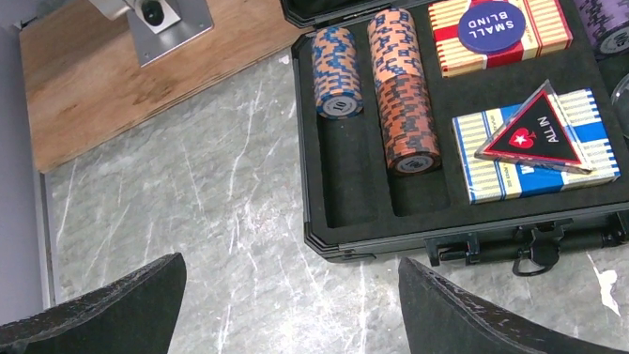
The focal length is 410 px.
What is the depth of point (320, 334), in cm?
35.8
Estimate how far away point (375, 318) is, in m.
0.347
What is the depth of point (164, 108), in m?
0.462
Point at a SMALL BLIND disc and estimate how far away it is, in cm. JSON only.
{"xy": [492, 24], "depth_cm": 30.2}
